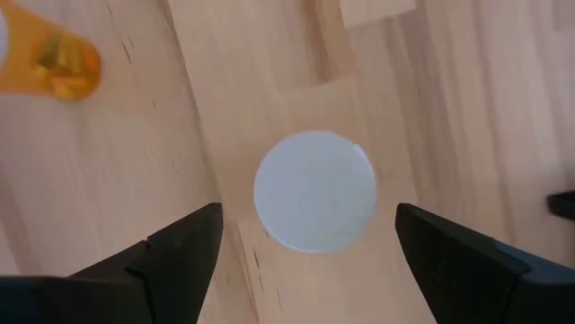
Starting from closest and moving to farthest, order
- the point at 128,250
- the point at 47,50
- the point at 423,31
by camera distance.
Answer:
the point at 128,250
the point at 47,50
the point at 423,31

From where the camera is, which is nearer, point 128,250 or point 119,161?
point 128,250

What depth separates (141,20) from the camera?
166 mm

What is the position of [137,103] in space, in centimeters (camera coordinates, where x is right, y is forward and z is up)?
(-8.8, 17.1, 3.6)

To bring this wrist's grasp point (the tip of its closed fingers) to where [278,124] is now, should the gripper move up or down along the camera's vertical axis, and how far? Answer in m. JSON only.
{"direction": "up", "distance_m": 0.042}

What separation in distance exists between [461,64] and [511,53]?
0.028 metres

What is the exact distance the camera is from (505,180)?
0.551 feet

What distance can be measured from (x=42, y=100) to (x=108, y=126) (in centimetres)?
4.3

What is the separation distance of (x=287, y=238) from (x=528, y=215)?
0.156 metres

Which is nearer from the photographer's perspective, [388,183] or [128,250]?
[128,250]

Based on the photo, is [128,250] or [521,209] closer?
[128,250]

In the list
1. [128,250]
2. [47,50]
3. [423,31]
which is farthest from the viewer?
[423,31]

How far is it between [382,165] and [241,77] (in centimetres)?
9.6

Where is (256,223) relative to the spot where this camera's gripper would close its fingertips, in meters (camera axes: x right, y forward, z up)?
(-0.028, 0.066, -0.017)

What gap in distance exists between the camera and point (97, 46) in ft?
0.552

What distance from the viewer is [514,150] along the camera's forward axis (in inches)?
6.54

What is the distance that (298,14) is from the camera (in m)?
0.162

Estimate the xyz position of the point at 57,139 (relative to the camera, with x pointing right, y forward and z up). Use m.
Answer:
(-0.138, 0.174, 0.015)

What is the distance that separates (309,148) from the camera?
0.340ft

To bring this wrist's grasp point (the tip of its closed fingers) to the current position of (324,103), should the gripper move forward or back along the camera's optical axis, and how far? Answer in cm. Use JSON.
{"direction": "forward", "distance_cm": 5.8}

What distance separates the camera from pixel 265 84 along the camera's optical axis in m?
0.167

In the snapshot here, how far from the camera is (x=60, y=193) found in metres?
0.177

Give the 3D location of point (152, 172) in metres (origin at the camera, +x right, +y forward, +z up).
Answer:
(-0.081, 0.174, -0.005)

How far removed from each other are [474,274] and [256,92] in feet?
0.444

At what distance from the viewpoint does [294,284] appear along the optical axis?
0.584 feet

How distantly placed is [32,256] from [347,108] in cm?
21.6

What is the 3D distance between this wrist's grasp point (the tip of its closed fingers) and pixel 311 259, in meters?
0.078
